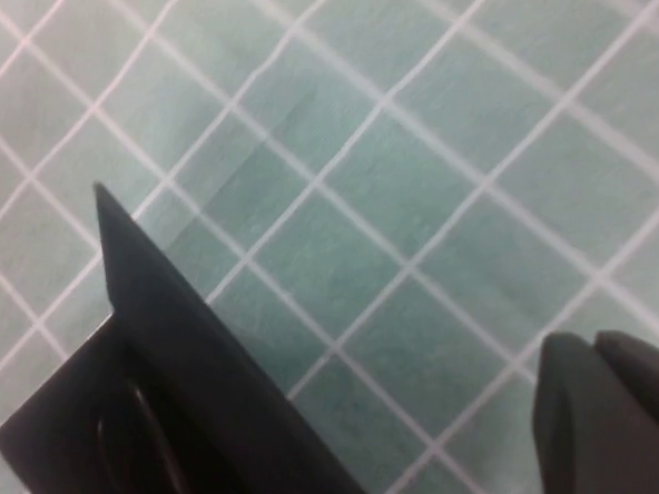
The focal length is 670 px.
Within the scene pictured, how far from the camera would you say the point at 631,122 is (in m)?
0.256

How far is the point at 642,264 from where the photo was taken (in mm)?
243

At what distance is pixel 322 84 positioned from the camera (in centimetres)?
29.1

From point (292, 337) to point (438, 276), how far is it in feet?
0.207

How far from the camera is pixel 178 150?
30.1 centimetres

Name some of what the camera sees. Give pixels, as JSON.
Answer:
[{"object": "case", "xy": [171, 362]}]

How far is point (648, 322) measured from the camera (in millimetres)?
238

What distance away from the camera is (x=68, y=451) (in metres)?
0.232

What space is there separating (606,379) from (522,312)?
157 mm

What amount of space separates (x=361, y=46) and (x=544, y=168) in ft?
0.306

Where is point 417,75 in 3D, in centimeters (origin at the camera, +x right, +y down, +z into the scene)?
(3.6, -7.1, 28.1)

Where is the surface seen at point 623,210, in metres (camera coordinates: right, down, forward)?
(0.108, -0.013, 0.249)

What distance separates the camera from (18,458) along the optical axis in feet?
0.777

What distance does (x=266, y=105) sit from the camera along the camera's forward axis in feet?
0.967

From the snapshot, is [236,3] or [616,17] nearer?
[616,17]

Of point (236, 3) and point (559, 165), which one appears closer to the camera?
point (559, 165)

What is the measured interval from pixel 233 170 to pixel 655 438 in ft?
0.764
